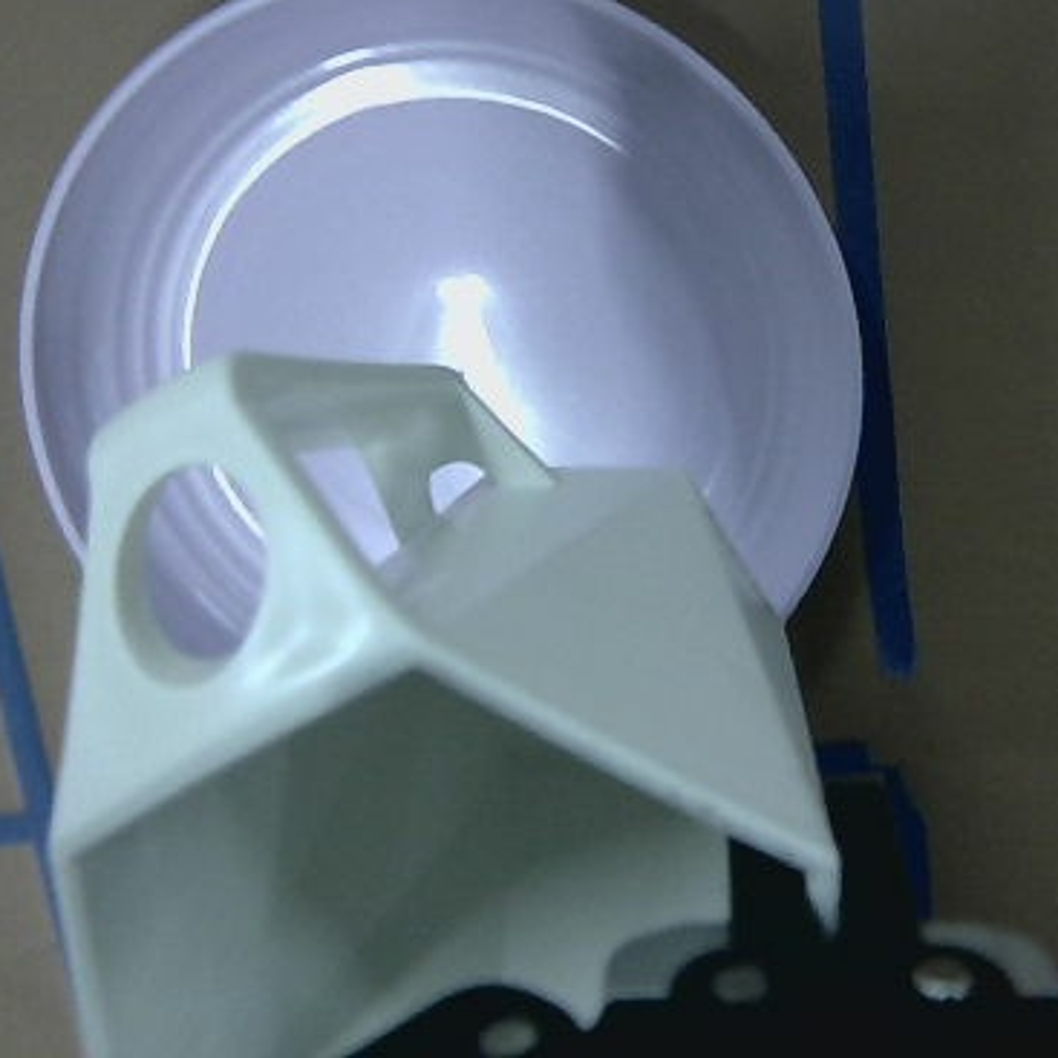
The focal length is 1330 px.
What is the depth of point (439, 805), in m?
0.193
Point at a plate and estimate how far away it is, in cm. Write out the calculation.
Pixel: (456, 162)
Endpoints: (40, 235), (853, 305)
Apparent size = √((853 − 40)² + (305 − 235)²) = 816 px
True size ≈ 18.9 cm
Distance from the camera = focal length × true size ÷ apparent size = 1330 × 18.9 ÷ 816 = 30.8 cm
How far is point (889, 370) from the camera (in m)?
0.336
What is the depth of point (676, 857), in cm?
18.2
